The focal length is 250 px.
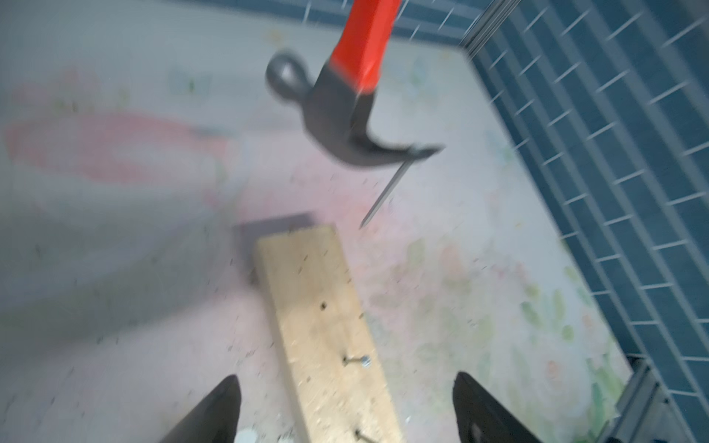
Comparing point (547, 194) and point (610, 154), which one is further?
point (547, 194)

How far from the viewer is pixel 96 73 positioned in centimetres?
23.9

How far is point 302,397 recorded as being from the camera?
193 mm

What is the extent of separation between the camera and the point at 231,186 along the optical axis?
10.16 inches

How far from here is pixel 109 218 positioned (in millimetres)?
209

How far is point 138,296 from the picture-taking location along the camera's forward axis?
0.660 feet

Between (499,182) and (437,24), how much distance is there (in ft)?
1.117

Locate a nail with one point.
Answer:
[385,192]

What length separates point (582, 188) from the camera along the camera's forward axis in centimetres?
49.7

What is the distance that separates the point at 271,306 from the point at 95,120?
227 millimetres

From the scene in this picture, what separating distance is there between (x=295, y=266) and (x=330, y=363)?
0.082 meters

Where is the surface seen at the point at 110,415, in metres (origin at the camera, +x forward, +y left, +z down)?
(0.175, 0.168, 0.118)

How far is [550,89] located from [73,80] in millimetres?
729

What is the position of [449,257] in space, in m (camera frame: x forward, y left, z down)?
(0.354, -0.147, 0.027)

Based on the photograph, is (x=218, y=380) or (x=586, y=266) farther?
(x=586, y=266)

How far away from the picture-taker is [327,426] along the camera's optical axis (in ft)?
0.636

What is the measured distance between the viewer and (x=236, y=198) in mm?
256
